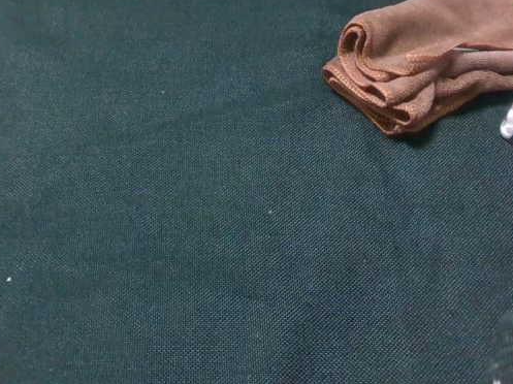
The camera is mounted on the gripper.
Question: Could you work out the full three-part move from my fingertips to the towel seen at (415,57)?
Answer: 13.2 cm to the right, 0.2 cm up and 33.3 cm forward, gripper frame.

